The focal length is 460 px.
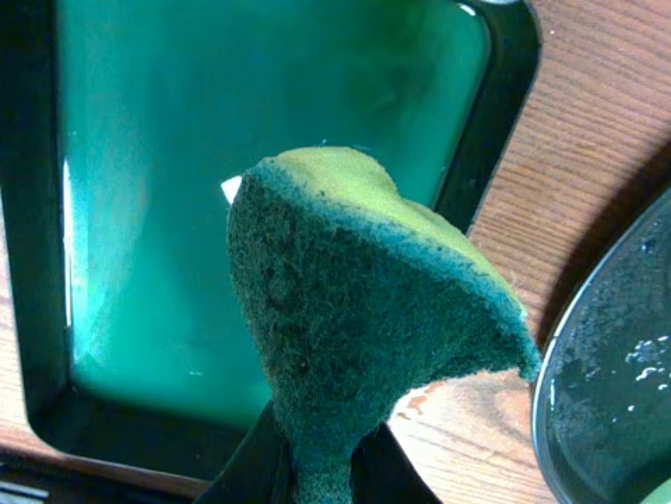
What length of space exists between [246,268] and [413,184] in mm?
149

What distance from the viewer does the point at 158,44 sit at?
183 mm

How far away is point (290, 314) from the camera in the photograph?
0.231ft

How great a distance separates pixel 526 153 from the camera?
0.208 metres

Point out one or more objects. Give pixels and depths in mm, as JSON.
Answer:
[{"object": "sponge", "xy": [357, 293], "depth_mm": 66}, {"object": "green tray", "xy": [218, 114], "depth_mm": 197}]

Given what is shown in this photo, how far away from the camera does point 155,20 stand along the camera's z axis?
17.9 cm

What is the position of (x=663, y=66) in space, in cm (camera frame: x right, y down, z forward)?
(13.5, -7.6, 19.0)

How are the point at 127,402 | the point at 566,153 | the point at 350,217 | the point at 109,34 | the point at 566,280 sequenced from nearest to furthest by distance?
the point at 350,217
the point at 109,34
the point at 566,153
the point at 566,280
the point at 127,402

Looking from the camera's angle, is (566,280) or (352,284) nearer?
(352,284)

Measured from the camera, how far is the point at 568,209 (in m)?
0.220

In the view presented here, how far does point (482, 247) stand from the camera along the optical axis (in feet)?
0.754

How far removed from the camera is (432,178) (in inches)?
8.25

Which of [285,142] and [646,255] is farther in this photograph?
[646,255]

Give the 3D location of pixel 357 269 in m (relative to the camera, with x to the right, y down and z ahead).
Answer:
(0.003, 0.003, 0.065)

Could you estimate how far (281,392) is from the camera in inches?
2.93

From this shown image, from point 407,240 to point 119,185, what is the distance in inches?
7.36

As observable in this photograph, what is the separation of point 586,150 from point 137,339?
0.249 meters

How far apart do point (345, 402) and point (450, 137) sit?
157 millimetres
